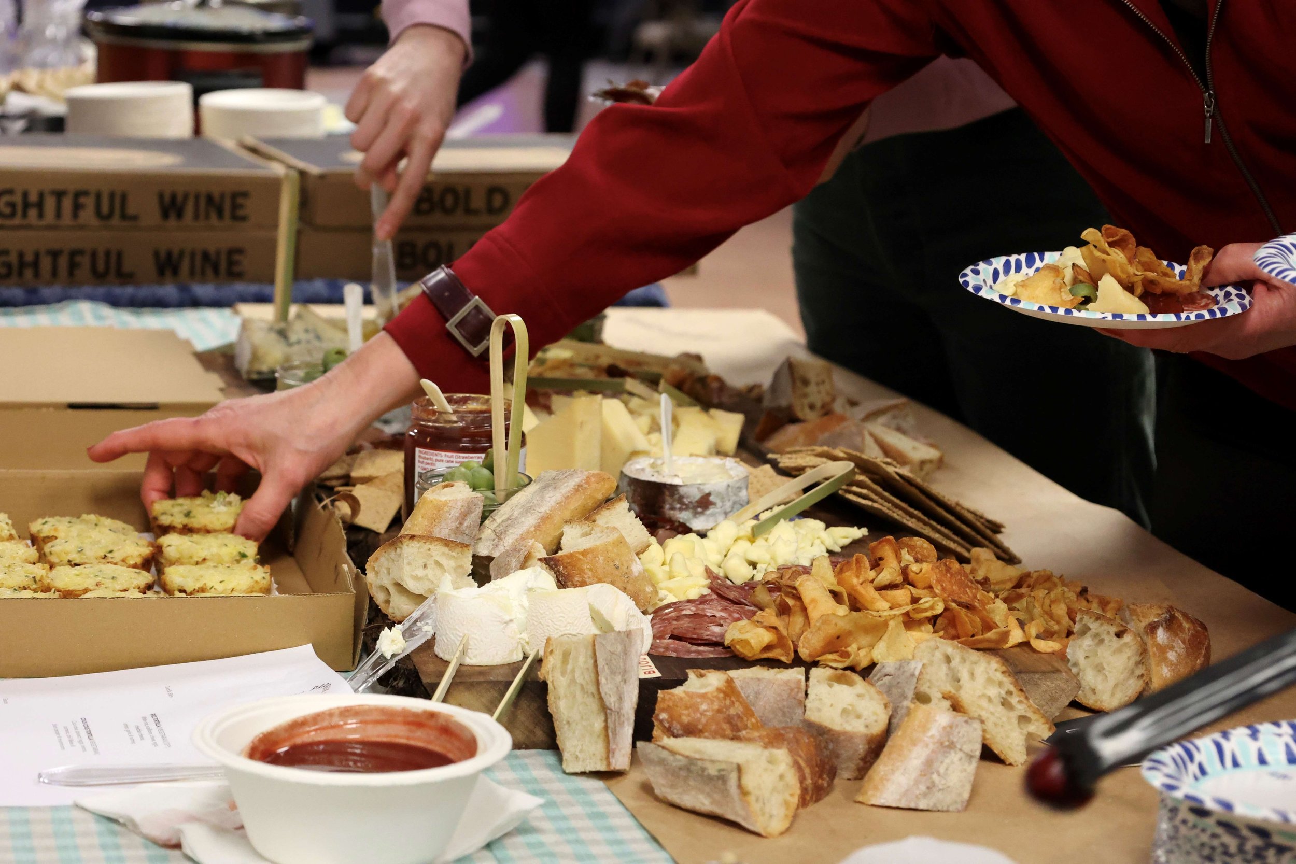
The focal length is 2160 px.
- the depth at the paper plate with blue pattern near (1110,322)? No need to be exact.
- 1.41 m
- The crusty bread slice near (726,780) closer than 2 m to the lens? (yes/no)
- Yes
